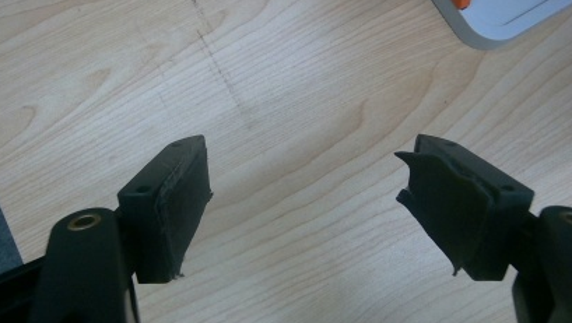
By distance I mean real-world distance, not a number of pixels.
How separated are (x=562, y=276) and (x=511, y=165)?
16.0cm

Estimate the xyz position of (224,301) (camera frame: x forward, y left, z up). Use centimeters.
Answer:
(17.5, 3.5, -8.1)

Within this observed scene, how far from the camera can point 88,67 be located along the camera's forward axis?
0.640 feet

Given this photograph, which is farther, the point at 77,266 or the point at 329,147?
the point at 329,147

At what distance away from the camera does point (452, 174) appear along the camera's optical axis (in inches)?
3.30

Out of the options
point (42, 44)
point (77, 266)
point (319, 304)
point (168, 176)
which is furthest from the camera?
point (42, 44)

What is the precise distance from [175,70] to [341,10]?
11.5cm

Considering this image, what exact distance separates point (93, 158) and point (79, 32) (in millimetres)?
84

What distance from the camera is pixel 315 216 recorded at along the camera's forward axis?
7.13 inches

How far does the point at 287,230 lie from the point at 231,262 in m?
0.038

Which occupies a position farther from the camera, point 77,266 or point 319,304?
point 319,304

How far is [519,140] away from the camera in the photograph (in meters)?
0.187

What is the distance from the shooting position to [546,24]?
19.7 cm

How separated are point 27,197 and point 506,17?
0.318m

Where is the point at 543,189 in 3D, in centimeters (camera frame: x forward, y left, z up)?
(18.2, -15.8, -1.7)

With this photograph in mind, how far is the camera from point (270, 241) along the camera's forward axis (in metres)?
0.179

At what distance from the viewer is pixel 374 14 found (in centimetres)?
19.8

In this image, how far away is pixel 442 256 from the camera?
0.177 metres

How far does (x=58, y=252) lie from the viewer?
0.202ft

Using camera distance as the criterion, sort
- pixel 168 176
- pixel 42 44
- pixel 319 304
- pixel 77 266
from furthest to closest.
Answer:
pixel 42 44 → pixel 319 304 → pixel 168 176 → pixel 77 266

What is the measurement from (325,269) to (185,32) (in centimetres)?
17.2

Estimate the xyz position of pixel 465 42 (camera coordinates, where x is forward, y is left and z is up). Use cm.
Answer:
(19.5, -11.6, 7.7)
